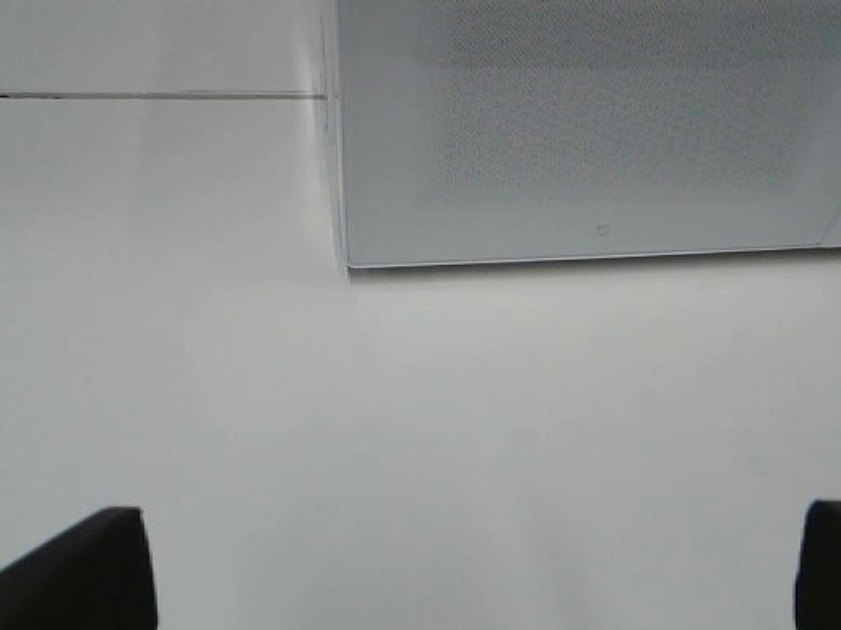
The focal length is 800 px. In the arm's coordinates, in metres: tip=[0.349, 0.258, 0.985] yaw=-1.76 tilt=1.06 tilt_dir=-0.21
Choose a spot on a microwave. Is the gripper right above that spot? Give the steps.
Microwave: pixel (504, 130)
Going straight down, the gripper lands: below the picture
Offset right in the picture ≈ 0.023 m
Offset up in the picture ≈ 0.329 m
Picture right, in the arm's axes = (cos(yaw), sin(yaw)) = (cos(-1.76), sin(-1.76)) = (-0.188, -0.982)
Picture up, in the arm's axes = (-sin(yaw), cos(yaw)) = (0.982, -0.188)
Move = offset right × picture right + offset up × picture up = 0.023 × (-0.188, -0.982) + 0.329 × (0.982, -0.188) = (0.319, -0.084) m
New position = tip + move = (0.349, 0.258) + (0.319, -0.084) = (0.668, 0.174) m
Length of the move = √(0.319² + (-0.084)²) = 0.330 m
Lined up (within 0.02 m)? 0.330 ≥ 0.02, so no
